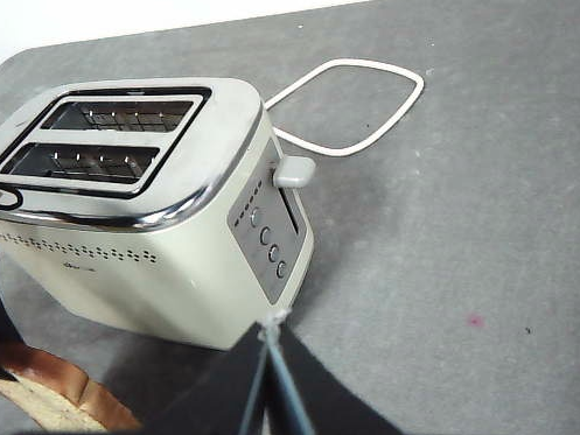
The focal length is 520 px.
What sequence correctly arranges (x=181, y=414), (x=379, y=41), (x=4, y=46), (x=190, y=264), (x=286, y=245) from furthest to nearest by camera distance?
1. (x=4, y=46)
2. (x=379, y=41)
3. (x=286, y=245)
4. (x=190, y=264)
5. (x=181, y=414)

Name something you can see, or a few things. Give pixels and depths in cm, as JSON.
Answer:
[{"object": "button", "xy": [265, 236], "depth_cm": 38.6}]

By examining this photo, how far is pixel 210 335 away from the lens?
0.415m

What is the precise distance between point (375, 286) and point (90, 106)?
288mm

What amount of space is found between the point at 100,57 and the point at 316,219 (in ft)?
1.978

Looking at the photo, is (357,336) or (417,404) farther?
(357,336)

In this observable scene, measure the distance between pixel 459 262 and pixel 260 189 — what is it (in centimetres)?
18.9

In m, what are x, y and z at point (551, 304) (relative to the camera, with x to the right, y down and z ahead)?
(0.196, 0.066, 0.401)

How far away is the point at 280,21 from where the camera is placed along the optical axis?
2.697ft

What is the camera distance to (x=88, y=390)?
325 mm

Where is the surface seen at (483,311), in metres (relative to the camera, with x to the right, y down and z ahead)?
(0.150, 0.074, 0.412)

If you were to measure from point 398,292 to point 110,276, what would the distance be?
0.234 m

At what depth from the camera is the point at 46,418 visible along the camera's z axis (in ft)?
1.181

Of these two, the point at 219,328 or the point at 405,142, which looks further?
the point at 405,142

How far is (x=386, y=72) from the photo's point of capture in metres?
0.656

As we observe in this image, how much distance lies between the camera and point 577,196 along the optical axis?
45.9cm

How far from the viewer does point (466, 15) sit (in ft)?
2.257

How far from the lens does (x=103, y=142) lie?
0.386m
